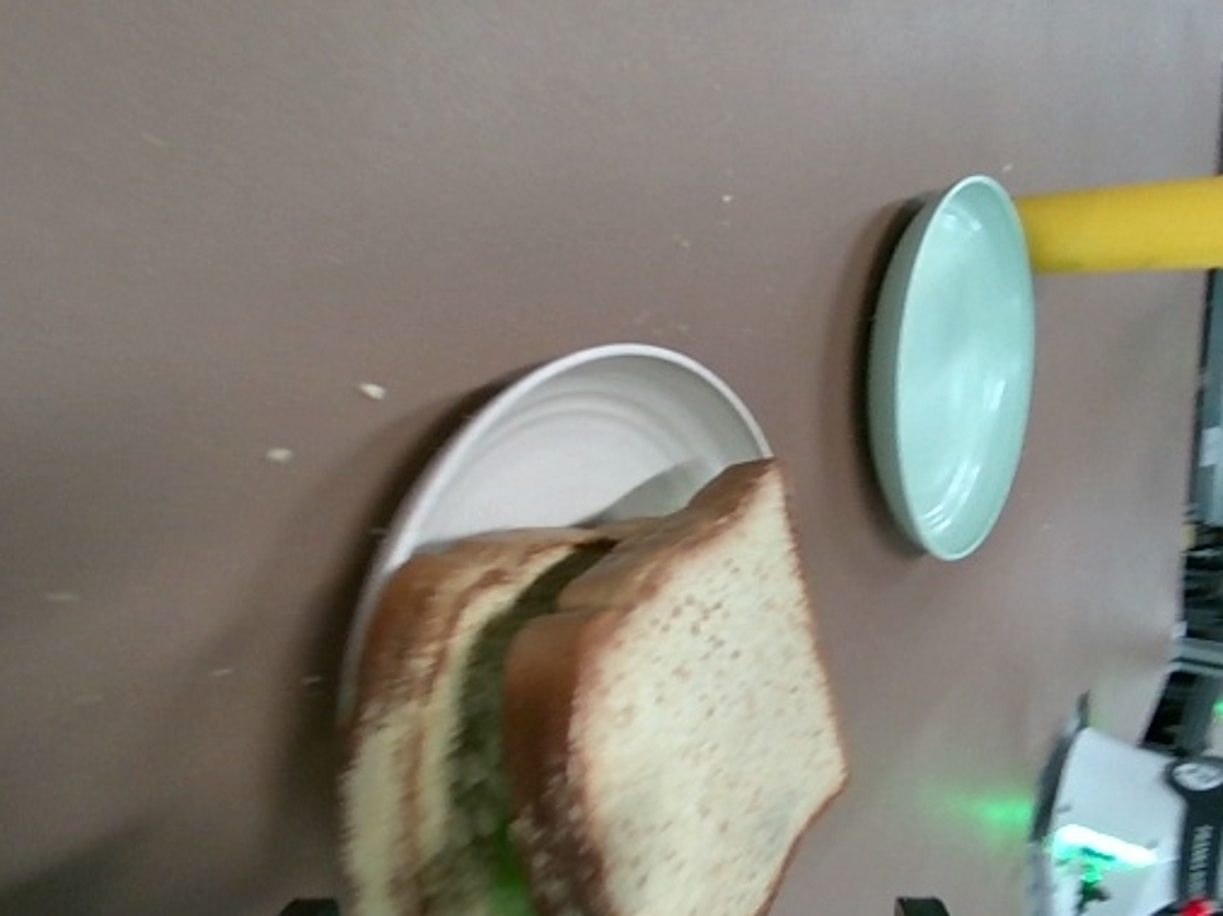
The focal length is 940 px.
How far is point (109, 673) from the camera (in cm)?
19.2
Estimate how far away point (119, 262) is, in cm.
18.3
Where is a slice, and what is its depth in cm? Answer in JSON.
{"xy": [675, 752], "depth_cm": 22.4}
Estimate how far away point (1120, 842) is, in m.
0.86
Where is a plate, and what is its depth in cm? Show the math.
Position in the image: (953, 337)
Endpoints: (936, 553), (965, 180)
Apparent span = √((965 - 936)² + (553 - 180)²) = 374 px
Physical span ≈ 19.4 cm
Depth = focal length × physical span / apparent span = 940 × 19.4 / 374 = 48.8 cm
